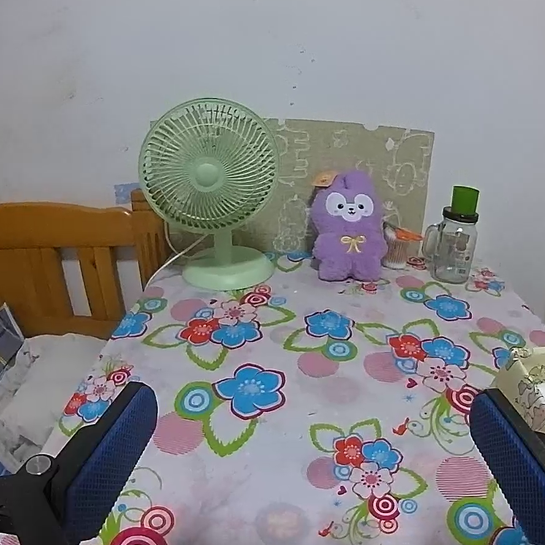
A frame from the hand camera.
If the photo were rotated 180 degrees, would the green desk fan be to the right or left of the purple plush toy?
right
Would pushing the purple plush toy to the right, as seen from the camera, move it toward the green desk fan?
no
